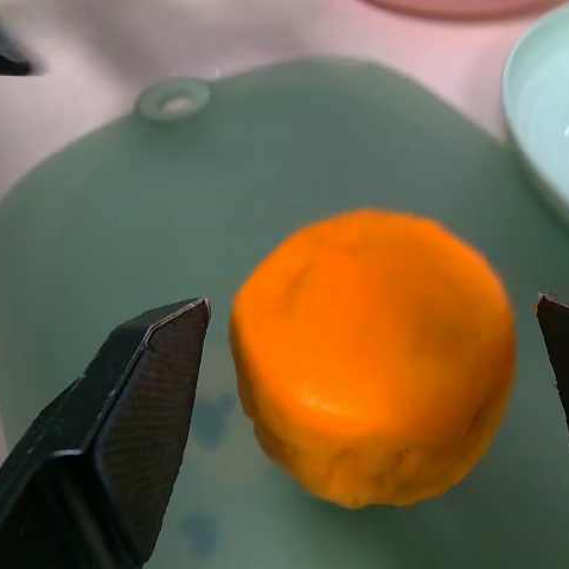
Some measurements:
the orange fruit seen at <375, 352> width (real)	5.1 centimeters.
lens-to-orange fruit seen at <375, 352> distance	8.1 centimeters.
